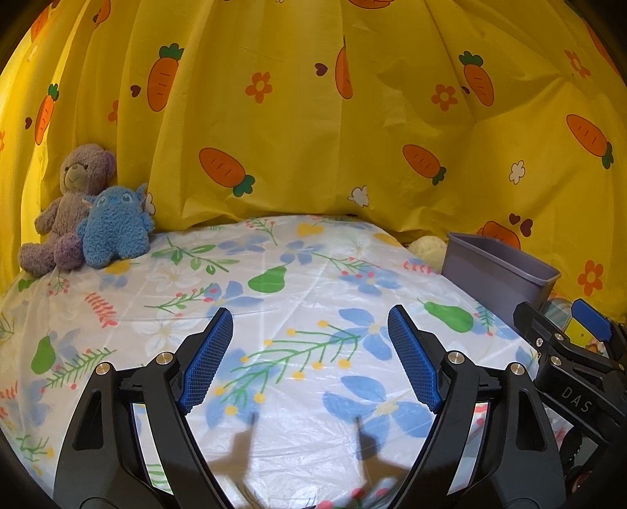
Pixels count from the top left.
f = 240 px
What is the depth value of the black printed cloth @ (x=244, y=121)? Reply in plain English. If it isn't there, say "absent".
absent
Which is nearer in depth, the surface at (x=415, y=172) or the yellow carrot-print curtain @ (x=314, y=118)? Reply in plain English. If it isn't there, say "absent".
In the comparison between the surface at (x=415, y=172) and the yellow carrot-print curtain @ (x=314, y=118), the closer to the camera is the yellow carrot-print curtain @ (x=314, y=118).
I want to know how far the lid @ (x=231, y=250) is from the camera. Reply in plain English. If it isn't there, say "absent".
absent
Point to the floral tablecloth. If it isn't there, say "absent".
(x=274, y=313)
Point to the blue plush toy. If it isn't there, say "absent".
(x=114, y=227)
